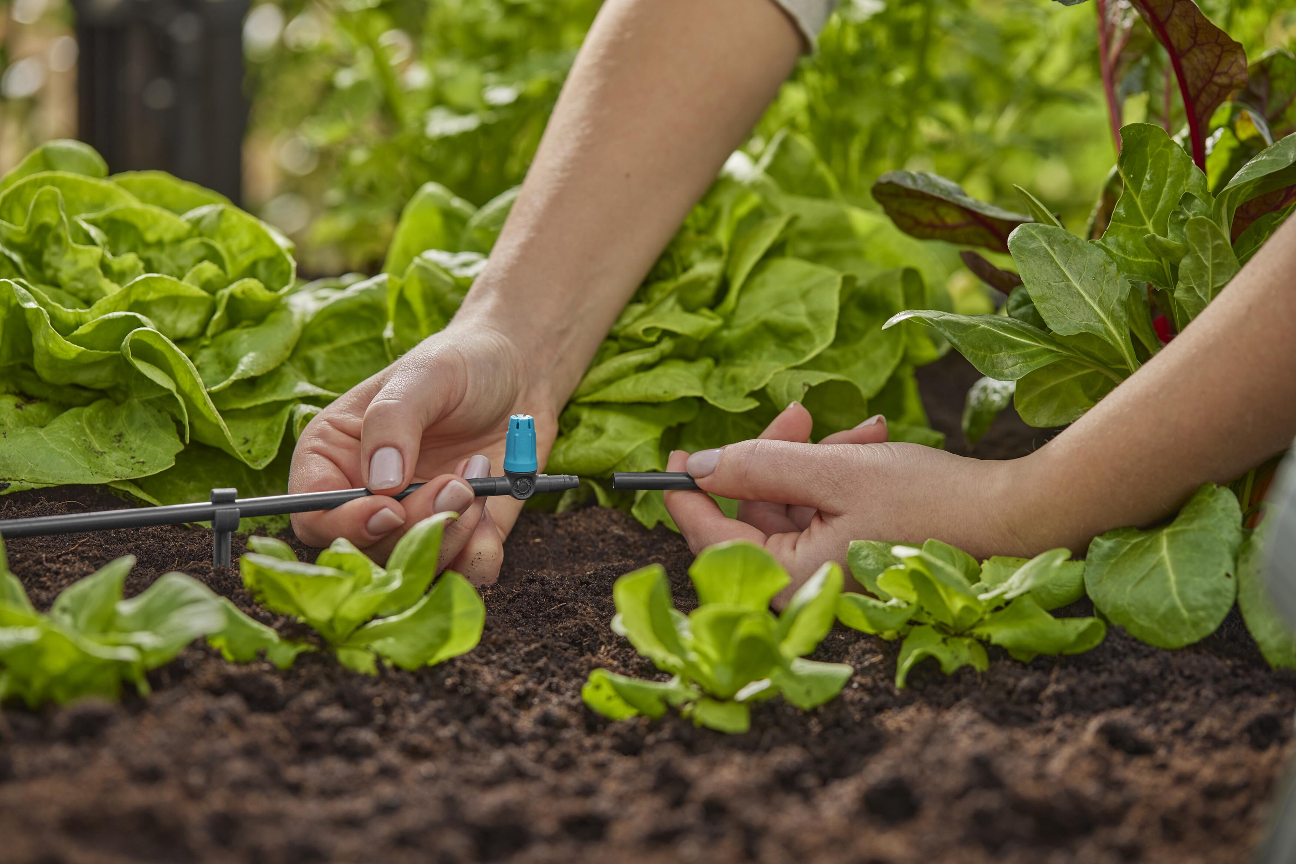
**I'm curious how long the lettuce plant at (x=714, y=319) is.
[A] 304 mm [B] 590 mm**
A

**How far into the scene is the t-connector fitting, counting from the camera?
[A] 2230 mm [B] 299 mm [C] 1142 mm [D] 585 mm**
D

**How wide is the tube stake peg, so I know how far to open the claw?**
10 mm

